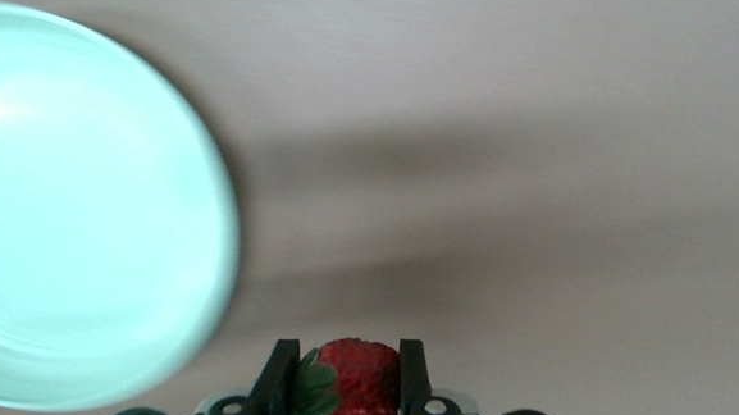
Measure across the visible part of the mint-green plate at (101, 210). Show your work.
Actual size ≈ 18.2 cm
Opposite edges: (101, 36), (101, 405)
Apparent size = 405 - 36 = 369 px
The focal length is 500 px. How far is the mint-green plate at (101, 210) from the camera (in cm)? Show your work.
Depth = focal length * actual size / apparent size = 500 * 18.2 / 369 = 24.7 cm
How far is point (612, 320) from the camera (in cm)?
26.7
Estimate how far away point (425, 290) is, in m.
0.26
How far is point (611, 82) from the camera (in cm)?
24.1
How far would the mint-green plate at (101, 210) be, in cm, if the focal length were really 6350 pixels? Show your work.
Depth = focal length * actual size / apparent size = 6350 * 18.2 / 369 = 313.2 cm
